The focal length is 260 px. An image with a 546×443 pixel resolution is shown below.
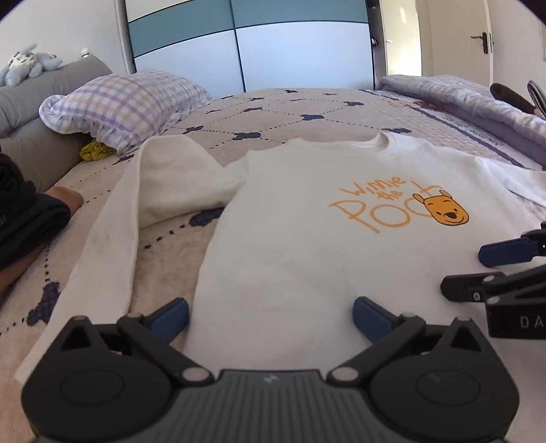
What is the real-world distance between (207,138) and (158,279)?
1.391ft

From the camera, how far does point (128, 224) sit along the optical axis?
20.2cm

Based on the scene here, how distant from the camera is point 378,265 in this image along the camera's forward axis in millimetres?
162

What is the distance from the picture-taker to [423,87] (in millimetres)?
686

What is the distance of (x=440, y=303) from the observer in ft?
0.43

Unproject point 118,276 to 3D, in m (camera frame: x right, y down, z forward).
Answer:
(-0.126, 0.031, 0.183)

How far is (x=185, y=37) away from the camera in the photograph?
120.8 centimetres

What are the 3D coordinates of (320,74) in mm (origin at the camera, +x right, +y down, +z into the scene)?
(325, -1079, 1388)

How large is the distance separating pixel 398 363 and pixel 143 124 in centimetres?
75.3

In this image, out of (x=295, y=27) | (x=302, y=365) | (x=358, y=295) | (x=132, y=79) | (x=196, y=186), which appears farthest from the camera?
(x=295, y=27)

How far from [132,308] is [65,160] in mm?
724

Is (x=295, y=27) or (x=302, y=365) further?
(x=295, y=27)

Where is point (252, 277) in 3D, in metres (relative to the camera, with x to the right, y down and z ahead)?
(-0.012, 0.025, 0.165)

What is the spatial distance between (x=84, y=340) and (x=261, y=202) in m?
0.18

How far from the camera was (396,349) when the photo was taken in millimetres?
70

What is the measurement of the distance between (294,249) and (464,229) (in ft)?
0.52

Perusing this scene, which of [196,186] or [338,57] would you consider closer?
[196,186]

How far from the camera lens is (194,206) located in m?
0.25

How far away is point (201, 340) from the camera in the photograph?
0.428 ft

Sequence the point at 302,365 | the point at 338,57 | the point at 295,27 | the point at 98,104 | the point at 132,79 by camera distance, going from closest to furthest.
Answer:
the point at 302,365 < the point at 98,104 < the point at 132,79 < the point at 295,27 < the point at 338,57

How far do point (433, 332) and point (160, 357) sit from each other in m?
0.10

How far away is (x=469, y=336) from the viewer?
7.0 centimetres
